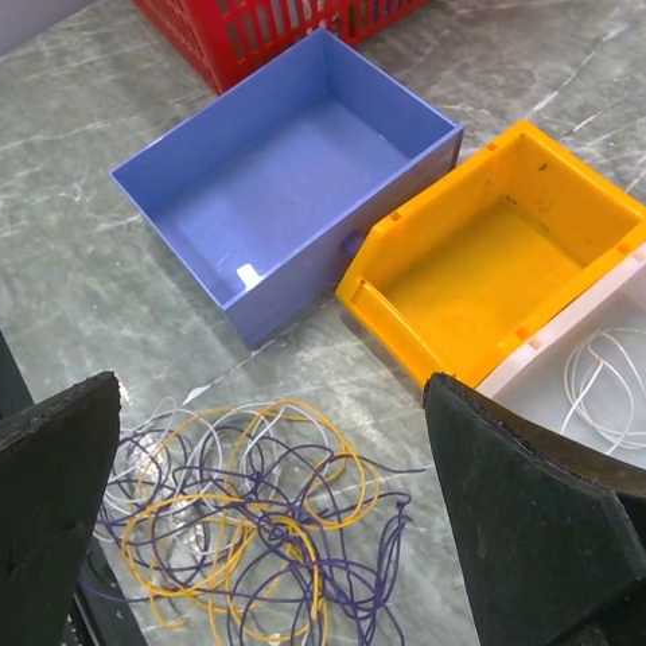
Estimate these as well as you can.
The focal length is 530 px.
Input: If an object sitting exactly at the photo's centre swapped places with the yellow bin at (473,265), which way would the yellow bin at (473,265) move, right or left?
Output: Left.
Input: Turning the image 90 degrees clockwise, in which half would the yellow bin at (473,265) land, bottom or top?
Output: Bottom.
